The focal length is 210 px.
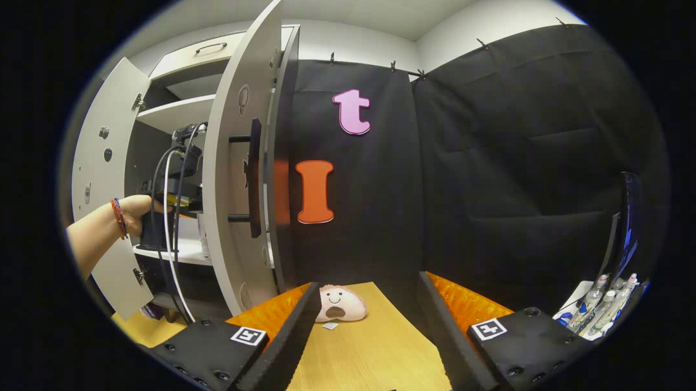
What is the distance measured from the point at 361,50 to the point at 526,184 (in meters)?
1.911

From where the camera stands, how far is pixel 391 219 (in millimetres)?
1048

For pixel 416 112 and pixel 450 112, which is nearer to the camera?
pixel 450 112

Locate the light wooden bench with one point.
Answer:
(362, 356)

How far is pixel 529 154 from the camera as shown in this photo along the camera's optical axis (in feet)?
1.892

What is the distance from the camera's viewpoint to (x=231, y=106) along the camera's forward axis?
0.197m

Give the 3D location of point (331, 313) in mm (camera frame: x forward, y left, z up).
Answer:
(624, 68, -481)

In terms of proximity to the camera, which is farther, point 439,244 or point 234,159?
point 439,244

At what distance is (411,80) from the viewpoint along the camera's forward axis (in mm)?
1137

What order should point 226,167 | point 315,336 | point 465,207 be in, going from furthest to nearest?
1. point 465,207
2. point 315,336
3. point 226,167

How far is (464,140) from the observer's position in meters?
0.880

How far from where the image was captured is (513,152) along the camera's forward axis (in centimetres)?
64.6

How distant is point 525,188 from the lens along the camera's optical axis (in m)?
0.628

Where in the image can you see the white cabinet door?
(233, 176)

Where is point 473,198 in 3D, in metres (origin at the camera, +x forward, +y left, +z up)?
(0.859, -0.607, -0.016)

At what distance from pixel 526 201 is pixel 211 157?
100.3cm

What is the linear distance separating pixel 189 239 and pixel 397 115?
1.212m

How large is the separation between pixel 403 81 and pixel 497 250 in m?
1.222

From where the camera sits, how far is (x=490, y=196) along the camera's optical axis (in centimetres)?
78.3
